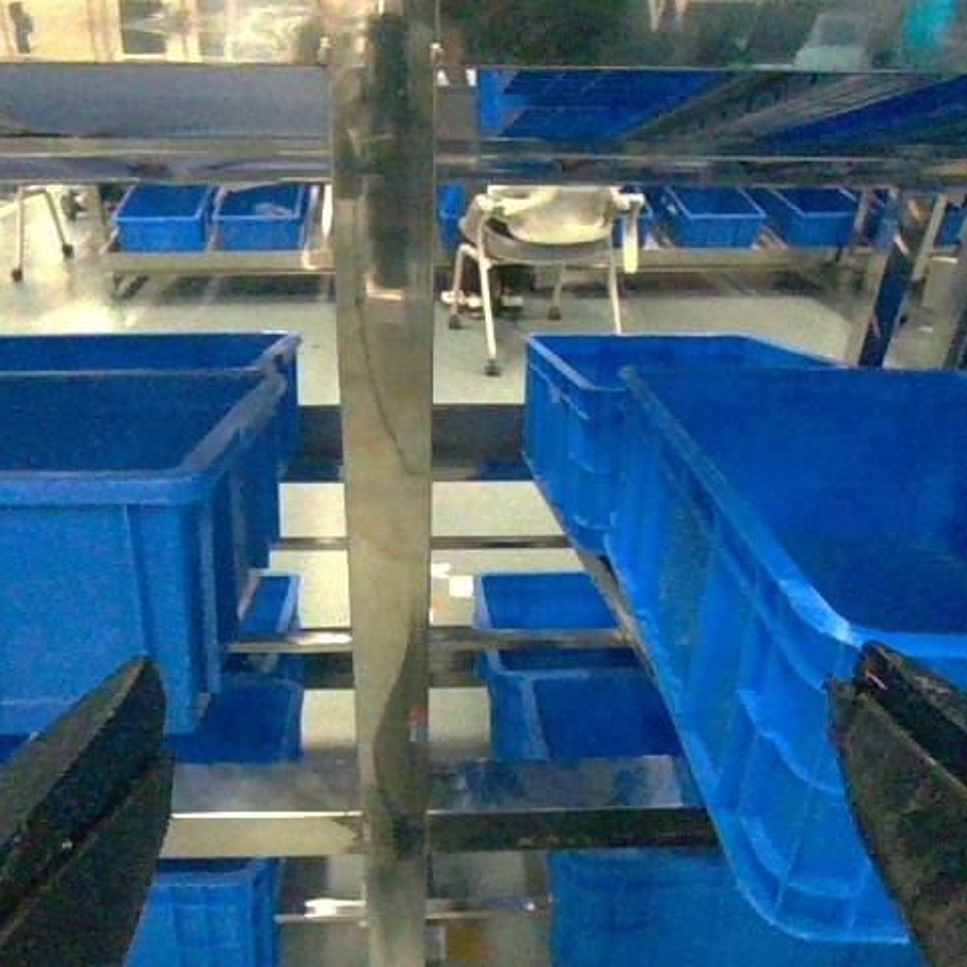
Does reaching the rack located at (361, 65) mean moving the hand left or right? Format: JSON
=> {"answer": "left"}
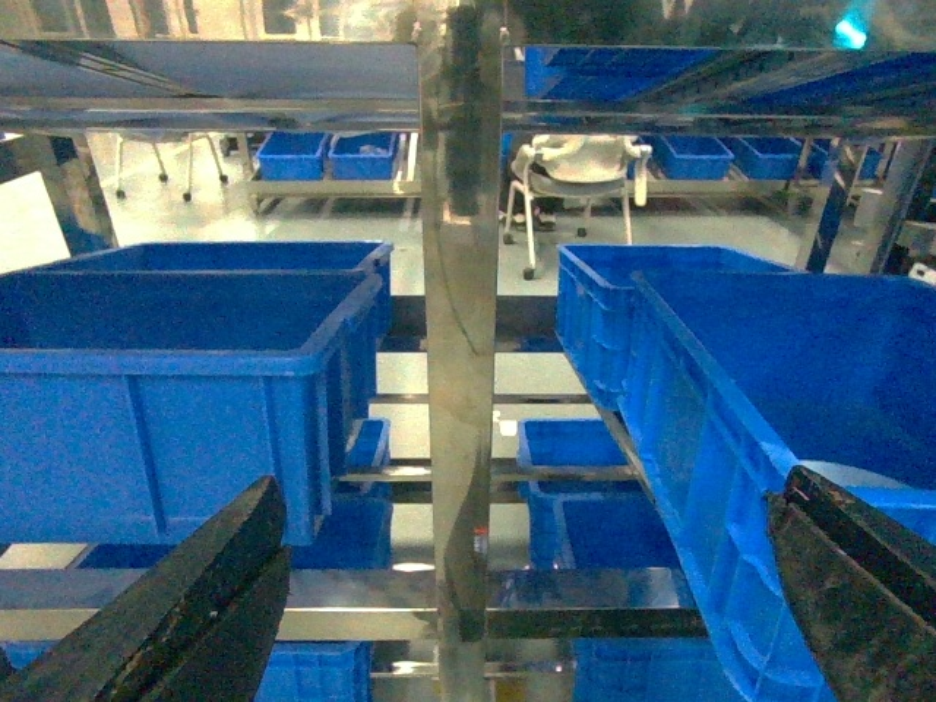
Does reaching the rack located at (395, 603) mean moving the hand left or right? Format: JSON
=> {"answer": "left"}
